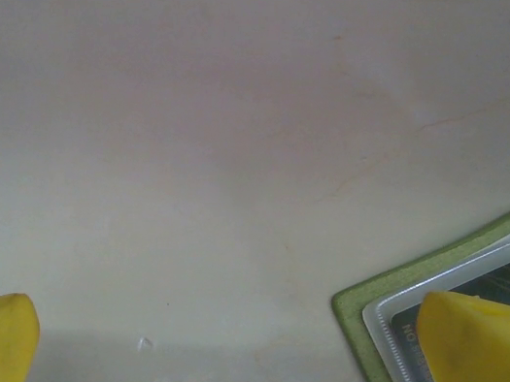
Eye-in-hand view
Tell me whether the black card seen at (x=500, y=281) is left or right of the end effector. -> Right, as far as I can tell.
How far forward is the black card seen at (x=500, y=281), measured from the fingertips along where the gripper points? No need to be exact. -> 3 cm ahead.
